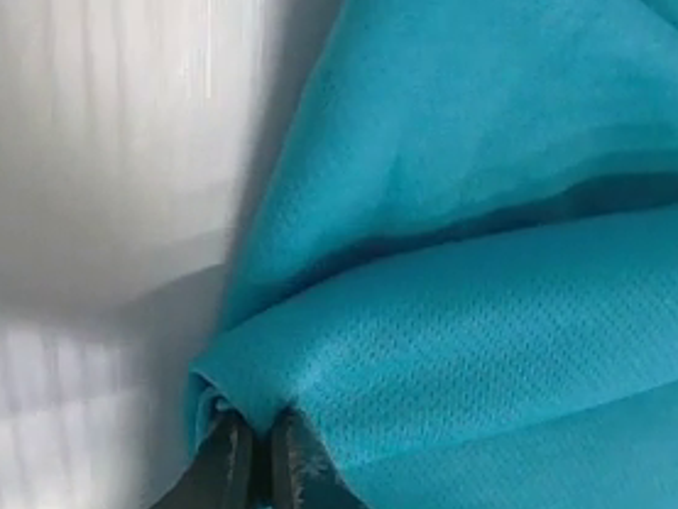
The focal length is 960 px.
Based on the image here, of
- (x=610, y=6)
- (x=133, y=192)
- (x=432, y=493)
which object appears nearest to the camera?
(x=133, y=192)

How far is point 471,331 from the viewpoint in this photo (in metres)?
0.15

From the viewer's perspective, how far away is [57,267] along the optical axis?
0.419 feet

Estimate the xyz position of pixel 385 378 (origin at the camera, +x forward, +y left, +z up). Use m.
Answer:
(0.149, -0.007, -0.019)

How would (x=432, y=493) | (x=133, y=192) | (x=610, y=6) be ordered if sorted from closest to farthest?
(x=133, y=192) → (x=610, y=6) → (x=432, y=493)

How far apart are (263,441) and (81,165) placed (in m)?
0.04

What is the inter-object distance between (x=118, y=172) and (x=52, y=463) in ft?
0.17

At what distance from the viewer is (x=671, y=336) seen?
17.4 cm

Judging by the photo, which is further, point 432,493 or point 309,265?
point 432,493

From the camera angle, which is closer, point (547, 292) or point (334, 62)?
point (334, 62)

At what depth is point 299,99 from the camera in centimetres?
13.5

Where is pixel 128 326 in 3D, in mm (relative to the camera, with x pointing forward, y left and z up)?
(140, 31, -11)

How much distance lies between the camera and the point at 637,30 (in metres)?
0.16

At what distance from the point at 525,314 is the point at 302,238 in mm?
41

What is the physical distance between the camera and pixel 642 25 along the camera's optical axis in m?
0.16

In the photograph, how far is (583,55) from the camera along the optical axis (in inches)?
6.15

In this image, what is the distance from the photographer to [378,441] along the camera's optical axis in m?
0.15

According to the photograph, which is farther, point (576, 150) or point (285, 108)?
point (576, 150)

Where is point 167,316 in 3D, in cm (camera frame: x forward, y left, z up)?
(14.3, 2.6, -0.9)

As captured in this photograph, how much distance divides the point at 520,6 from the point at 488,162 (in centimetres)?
2.9

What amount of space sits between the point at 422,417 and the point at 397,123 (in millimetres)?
48

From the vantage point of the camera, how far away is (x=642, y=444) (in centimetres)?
21.8

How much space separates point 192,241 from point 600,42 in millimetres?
71
